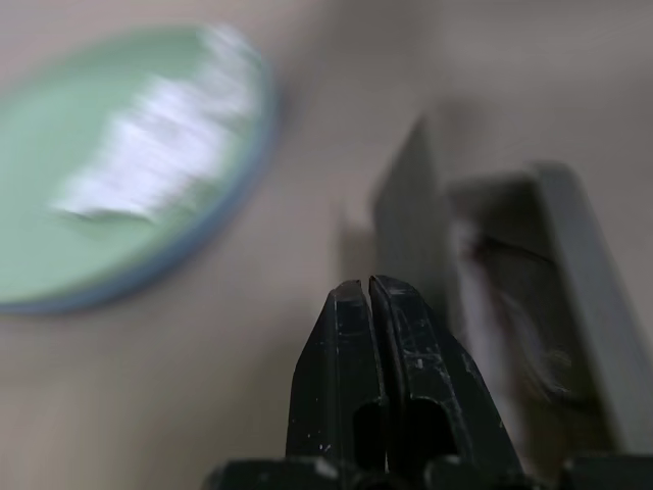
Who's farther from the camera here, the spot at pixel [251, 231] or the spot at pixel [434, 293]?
the spot at pixel [251, 231]
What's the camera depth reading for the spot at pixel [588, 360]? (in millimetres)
around 101mm
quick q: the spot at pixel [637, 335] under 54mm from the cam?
no
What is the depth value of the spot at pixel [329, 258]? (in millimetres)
around 171mm
